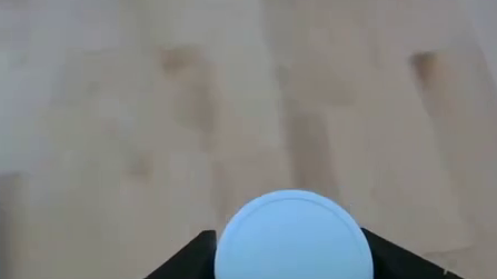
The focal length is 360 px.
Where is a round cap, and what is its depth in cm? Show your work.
Pixel: (294, 273)
Endpoints: (215, 270), (373, 270)
Size in the image = 373 − 215 = 158 px
Real size ≈ 3.5 cm
Depth = focal length × real size ÷ size in the image = 360 × 3.5 ÷ 158 = 8.0 cm
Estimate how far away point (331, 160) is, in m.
0.221
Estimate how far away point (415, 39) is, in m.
0.240
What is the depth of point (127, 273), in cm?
21.6
